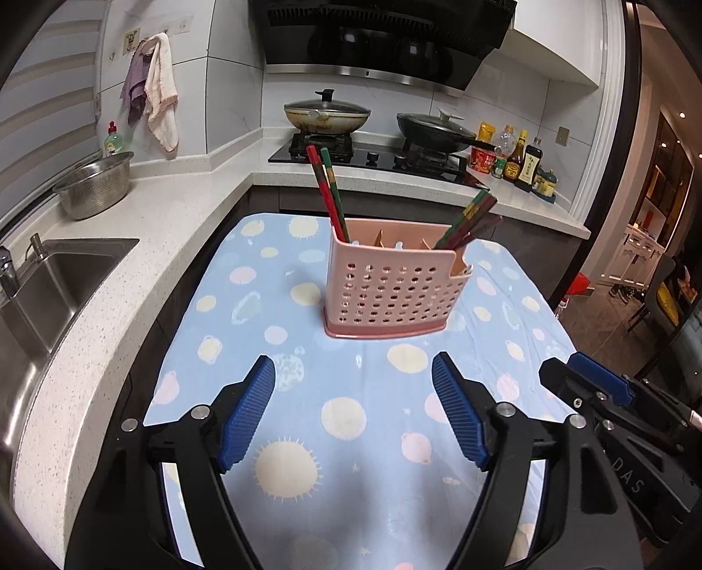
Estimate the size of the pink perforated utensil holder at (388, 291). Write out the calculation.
Real size ≈ 15.9 cm
Edges: (394, 338), (402, 221)
Apparent size = √((402 − 394)² + (338 − 221)²) = 117 px
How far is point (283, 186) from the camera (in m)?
0.715
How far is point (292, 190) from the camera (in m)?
0.727
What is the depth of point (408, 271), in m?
0.296
